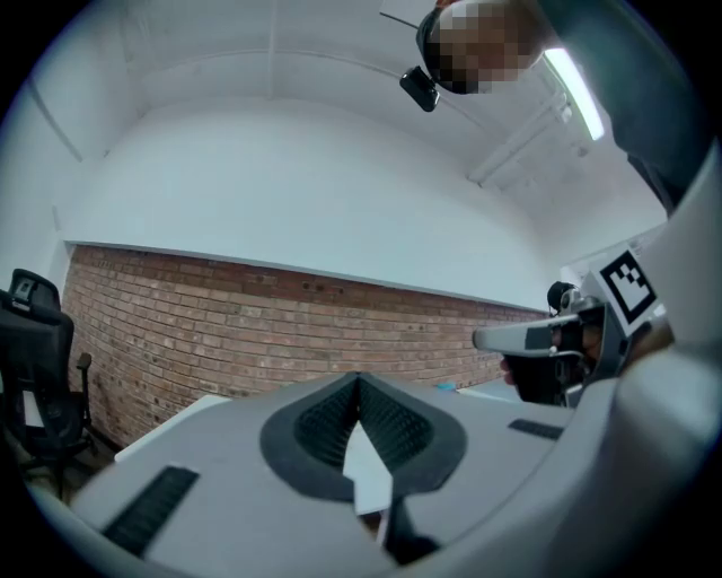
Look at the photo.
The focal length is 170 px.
Which is nearer to us in this shot, the surface at (292, 212) or the surface at (487, 362)?
Answer:
the surface at (292, 212)
How far is the surface at (254, 165) from where the picture was taken? I need it in inches.
Answer:
31.3 inches
The surface at (296, 192) is how far from the camera? I need it in inches.
Answer:
32.7 inches
Estimate the true distance between the surface at (366, 257) and the surface at (395, 360). I need it in inches.
Answer:
23.7 inches
